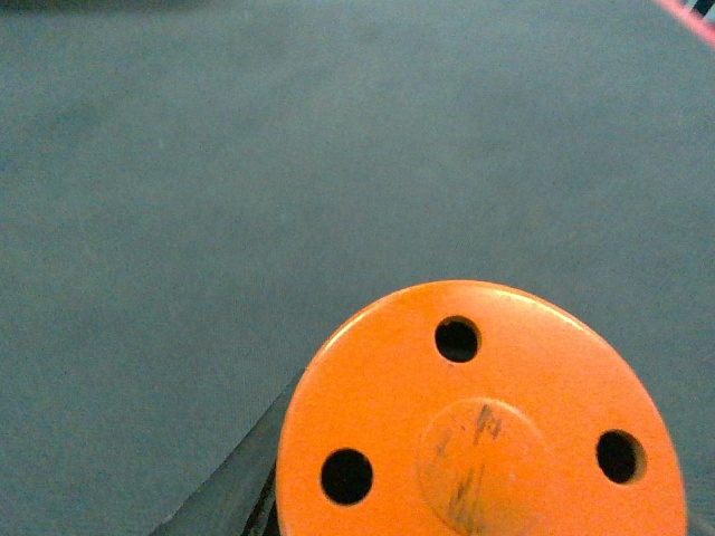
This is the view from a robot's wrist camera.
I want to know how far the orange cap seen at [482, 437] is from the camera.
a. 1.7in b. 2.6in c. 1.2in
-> b. 2.6in
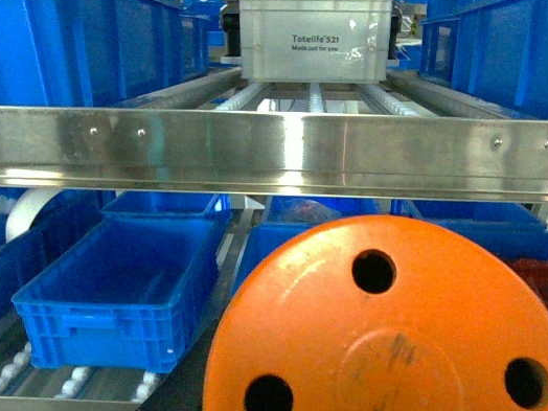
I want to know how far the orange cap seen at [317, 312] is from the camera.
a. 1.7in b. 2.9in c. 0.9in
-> b. 2.9in
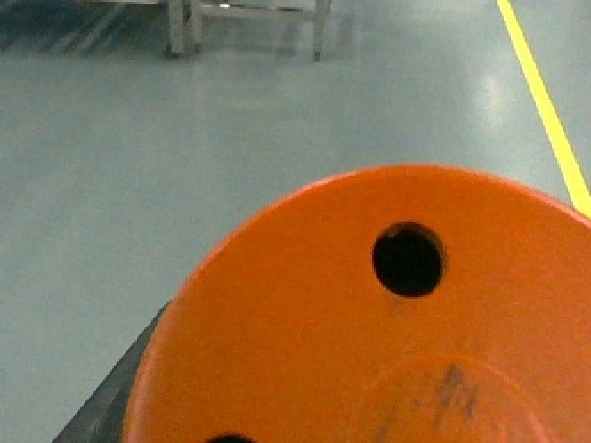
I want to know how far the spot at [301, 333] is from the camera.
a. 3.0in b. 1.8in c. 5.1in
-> a. 3.0in
